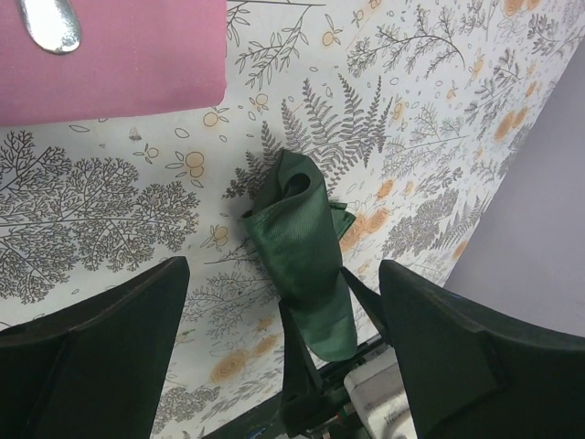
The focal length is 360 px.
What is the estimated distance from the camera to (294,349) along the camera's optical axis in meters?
0.264

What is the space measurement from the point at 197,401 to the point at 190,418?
0.078 feet

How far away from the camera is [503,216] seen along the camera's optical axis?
24.26 inches

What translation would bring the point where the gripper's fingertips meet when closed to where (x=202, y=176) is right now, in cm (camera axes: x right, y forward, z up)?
(-4.7, 6.0, 4.5)

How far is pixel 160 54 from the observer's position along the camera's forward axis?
151 mm

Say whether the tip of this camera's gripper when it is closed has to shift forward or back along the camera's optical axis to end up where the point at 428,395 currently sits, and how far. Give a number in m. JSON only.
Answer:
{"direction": "back", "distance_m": 0.051}

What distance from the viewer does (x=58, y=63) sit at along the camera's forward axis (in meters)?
0.136

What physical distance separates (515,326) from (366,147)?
9.17 inches

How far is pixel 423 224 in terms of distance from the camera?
460mm

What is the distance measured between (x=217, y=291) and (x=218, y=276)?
1.5 centimetres

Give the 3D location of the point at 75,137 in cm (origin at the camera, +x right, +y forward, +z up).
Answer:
(-9.3, 15.7, 3.8)

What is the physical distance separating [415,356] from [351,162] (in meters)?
0.205

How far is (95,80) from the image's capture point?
14.5 cm

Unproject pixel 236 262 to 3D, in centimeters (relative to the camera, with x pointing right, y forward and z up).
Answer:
(-3.7, 26.8, -3.0)

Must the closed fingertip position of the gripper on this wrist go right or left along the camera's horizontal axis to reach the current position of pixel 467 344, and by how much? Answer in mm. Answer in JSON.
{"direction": "right", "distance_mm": 41}

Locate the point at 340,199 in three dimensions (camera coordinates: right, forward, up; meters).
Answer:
(0.048, 0.311, 0.020)

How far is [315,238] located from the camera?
26.6cm

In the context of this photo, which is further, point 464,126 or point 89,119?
point 464,126

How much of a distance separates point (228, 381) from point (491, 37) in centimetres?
41.3

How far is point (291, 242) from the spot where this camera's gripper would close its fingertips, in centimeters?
10.4

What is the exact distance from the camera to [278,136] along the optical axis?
23.0 cm

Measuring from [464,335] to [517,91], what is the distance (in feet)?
1.515

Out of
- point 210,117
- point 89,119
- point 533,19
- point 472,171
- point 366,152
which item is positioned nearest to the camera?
point 89,119

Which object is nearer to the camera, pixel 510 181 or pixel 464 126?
pixel 464 126

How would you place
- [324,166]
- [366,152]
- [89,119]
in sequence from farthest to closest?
[366,152] → [324,166] → [89,119]

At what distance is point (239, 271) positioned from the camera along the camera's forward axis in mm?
276

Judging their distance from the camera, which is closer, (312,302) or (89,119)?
(89,119)
